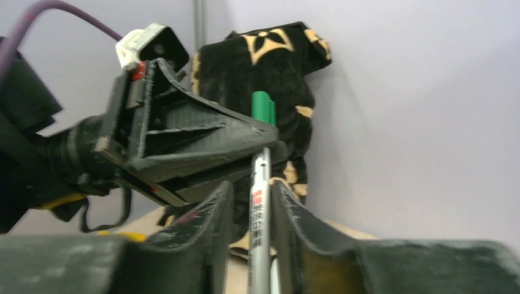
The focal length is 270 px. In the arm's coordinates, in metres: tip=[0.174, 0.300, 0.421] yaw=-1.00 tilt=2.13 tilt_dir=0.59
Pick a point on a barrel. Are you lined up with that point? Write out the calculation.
Barrel: pixel (260, 202)
Going straight down, the gripper lands at: (253, 185)
Error right in the picture: about 0.004 m
Error up in the picture: about -0.014 m
Picture right, in the arm's axes = (cos(yaw), sin(yaw)) = (cos(-1.00), sin(-1.00)) = (0.540, -0.841)
Picture up, in the arm's axes = (-sin(yaw), cos(yaw)) = (0.841, 0.540)
Move = error right * picture right + error up * picture up = 0.004 * (0.540, -0.841) + (-0.014) * (0.841, 0.540) = (-0.010, -0.011) m
Goal = tip + move = (0.174, 0.300) + (-0.010, -0.011) = (0.164, 0.289) m
Length of the move = sqrt((-0.010)^2 + (-0.011)^2) = 0.015 m
Lined up (within 0.02 m)? 0.015 < 0.02, so yes
